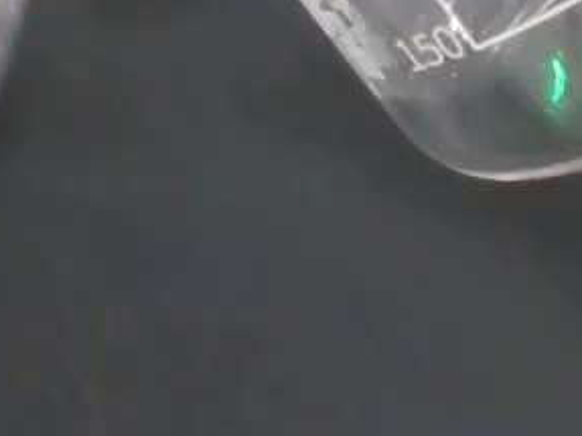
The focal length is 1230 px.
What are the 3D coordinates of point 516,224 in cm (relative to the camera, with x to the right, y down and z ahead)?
(5.2, 0.1, 28.7)

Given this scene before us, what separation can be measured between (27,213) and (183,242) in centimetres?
3.3

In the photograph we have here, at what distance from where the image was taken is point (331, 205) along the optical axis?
274 millimetres

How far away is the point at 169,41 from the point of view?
0.900 ft

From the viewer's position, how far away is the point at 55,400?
9.58 inches

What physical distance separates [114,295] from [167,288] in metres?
0.011

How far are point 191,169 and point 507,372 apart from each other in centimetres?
8.2

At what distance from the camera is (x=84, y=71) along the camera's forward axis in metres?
0.266

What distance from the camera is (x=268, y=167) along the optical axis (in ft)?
0.894

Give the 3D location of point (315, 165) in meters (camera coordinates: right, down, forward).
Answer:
(0.005, -0.012, 0.276)

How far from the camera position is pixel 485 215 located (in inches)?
11.23

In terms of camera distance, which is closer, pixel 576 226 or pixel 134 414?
pixel 134 414

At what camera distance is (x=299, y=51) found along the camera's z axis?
0.931ft

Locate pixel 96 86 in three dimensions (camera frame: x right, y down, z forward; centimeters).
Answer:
(-4.2, -2.9, 26.6)

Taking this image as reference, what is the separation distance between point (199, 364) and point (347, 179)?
55 millimetres

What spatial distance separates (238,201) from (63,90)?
0.044 meters

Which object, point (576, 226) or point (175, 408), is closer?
point (175, 408)

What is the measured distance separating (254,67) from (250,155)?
0.021 meters

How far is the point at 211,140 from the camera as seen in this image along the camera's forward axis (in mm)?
270

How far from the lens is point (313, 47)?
0.285 m
